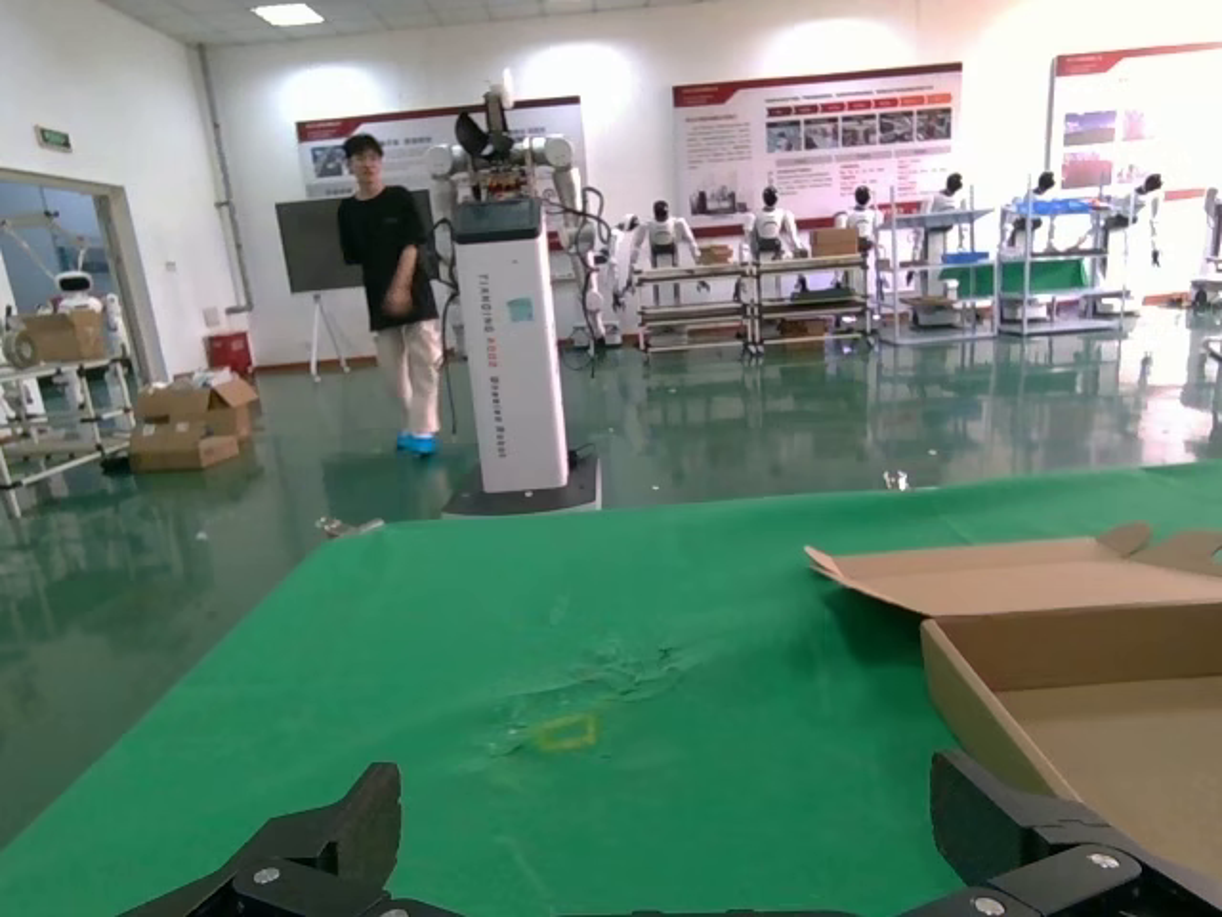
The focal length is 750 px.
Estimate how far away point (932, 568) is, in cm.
67.1
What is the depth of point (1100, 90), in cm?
613.0
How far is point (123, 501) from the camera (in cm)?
386.4
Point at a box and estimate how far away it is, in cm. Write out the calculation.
Pixel: (73, 335)
Edges: (62, 313), (66, 361)
Size in the image = √((66 − 62)² + (361 − 313)²) = 48 px
True size ≈ 28.5 cm
Distance = focal length × true size ÷ size in the image = 750 × 28.5 ÷ 48 = 445.3 cm
